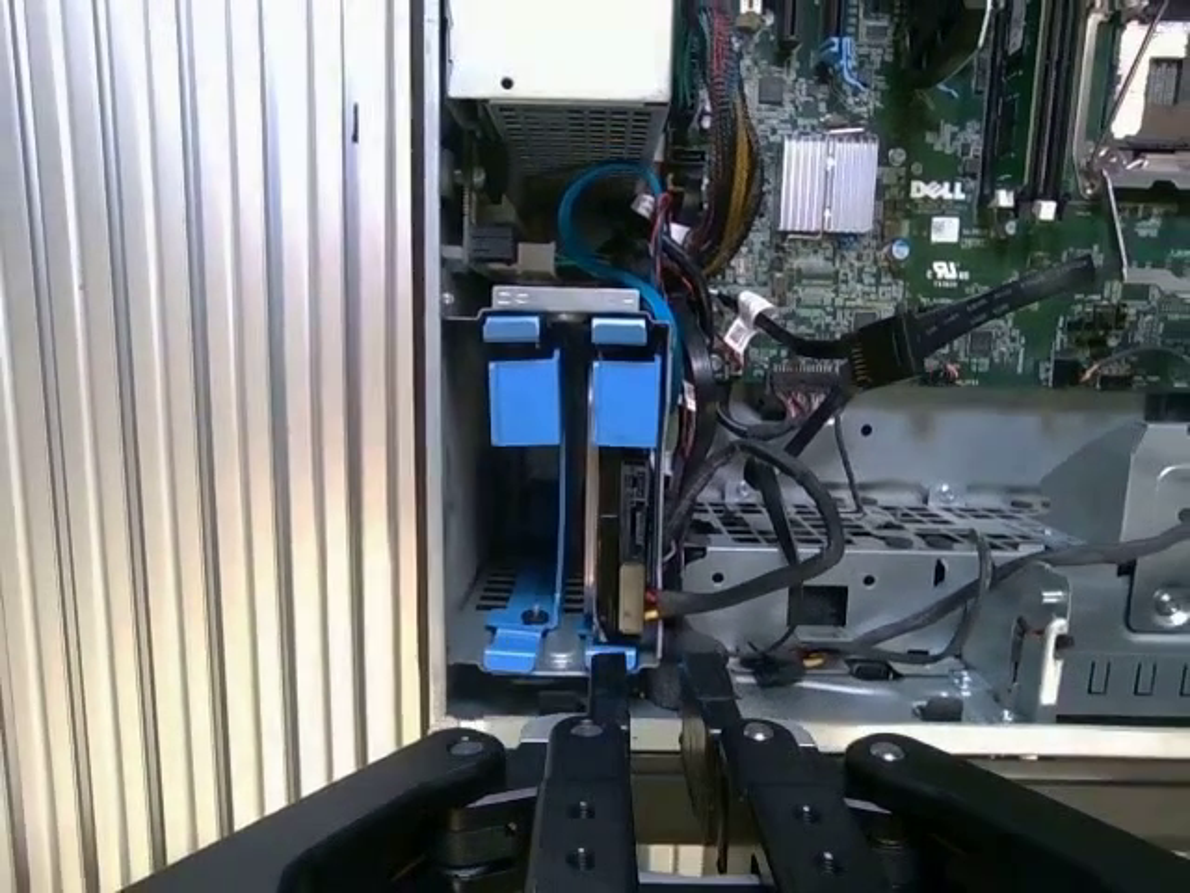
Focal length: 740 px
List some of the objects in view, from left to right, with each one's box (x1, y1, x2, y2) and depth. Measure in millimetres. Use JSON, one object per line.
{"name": "blue cable", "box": [558, 162, 681, 394], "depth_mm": 279}
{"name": "black cable", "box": [662, 233, 714, 339], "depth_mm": 272}
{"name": "black cable", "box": [671, 301, 718, 497], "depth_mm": 253}
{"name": "black cable", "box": [718, 400, 800, 441], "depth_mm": 355}
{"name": "green motherboard", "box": [723, 0, 1190, 387], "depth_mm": 347}
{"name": "black cable", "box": [746, 460, 803, 627], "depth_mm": 295}
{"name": "silver heat sink", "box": [777, 134, 879, 234], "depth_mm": 336}
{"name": "black cable", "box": [785, 385, 848, 456], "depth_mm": 344}
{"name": "black cable", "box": [801, 532, 995, 666], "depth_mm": 280}
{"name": "blue cable", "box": [818, 35, 866, 91], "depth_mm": 322}
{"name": "black RAM slot", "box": [980, 15, 1010, 205], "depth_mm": 332}
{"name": "black RAM slot", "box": [1028, 0, 1082, 201], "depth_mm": 329}

